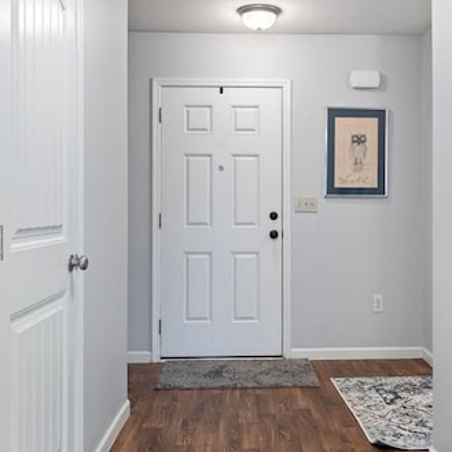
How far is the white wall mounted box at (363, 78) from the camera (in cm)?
378.7
